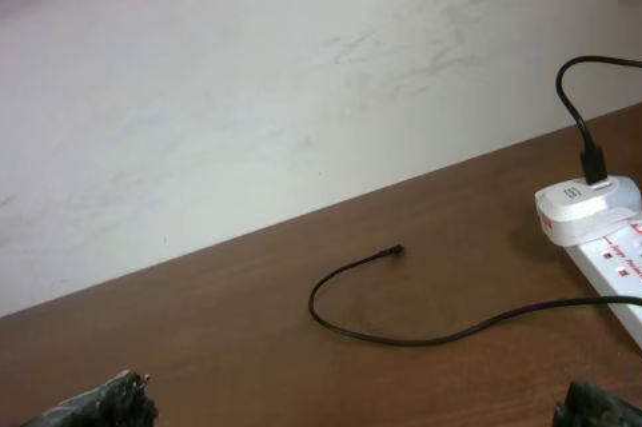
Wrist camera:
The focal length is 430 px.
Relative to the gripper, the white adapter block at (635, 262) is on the right.
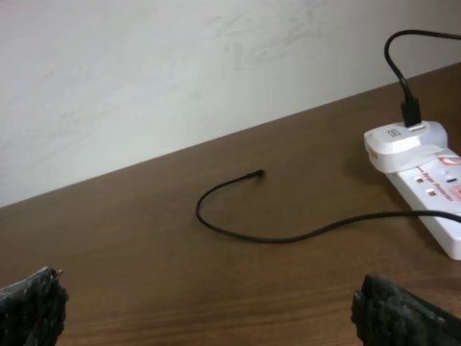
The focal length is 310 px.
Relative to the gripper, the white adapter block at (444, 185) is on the right.
